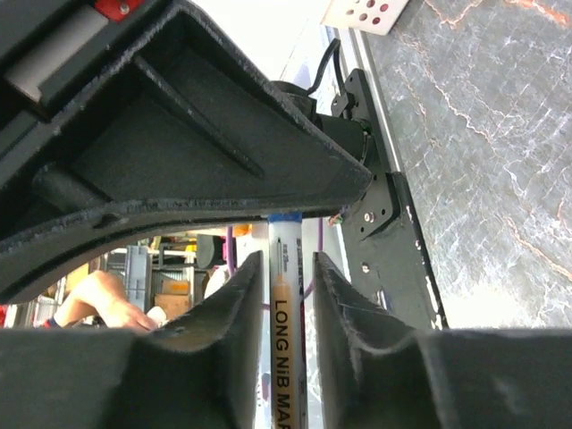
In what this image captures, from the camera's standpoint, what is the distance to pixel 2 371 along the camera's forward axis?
3.3 centimetres

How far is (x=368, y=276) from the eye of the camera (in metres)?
0.399

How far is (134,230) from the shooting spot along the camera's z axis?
0.125 meters

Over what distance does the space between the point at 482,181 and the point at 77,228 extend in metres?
0.272

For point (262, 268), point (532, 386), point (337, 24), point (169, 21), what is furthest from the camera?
point (337, 24)

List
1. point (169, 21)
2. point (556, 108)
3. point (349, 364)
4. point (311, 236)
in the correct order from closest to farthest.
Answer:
point (349, 364)
point (169, 21)
point (556, 108)
point (311, 236)

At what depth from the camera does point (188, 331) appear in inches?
2.90

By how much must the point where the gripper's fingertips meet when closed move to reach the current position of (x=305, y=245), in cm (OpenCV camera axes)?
(2.7, 2.7, 41.1)

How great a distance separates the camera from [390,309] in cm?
36.5

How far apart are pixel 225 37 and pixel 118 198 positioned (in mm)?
56

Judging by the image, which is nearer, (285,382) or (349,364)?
(349,364)

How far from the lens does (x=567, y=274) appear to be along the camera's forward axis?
219 mm

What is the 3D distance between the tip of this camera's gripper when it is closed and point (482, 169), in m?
0.203

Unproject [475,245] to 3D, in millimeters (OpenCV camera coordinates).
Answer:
(141, 23, 282)

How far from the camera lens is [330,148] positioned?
0.127 meters

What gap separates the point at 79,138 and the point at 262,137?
2.02 inches

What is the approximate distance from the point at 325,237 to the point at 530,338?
1.536 feet

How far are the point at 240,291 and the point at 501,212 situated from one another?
23.1 cm

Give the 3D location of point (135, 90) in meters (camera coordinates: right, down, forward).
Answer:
(-0.044, -0.036, 0.112)

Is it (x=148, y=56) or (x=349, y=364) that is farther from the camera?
(x=148, y=56)

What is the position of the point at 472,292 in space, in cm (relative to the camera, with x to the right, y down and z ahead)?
(13.8, 5.8, 28.2)

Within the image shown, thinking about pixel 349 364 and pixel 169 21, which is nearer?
pixel 349 364

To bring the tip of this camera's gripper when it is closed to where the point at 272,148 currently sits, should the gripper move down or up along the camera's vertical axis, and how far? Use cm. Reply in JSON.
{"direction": "up", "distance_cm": 3.8}

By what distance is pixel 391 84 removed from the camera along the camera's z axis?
39.9cm

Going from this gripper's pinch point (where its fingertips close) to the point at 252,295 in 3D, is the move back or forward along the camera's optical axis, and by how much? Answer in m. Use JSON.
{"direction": "back", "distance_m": 0.042}

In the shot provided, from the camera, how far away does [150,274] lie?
350.8 centimetres

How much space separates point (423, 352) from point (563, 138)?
253 millimetres
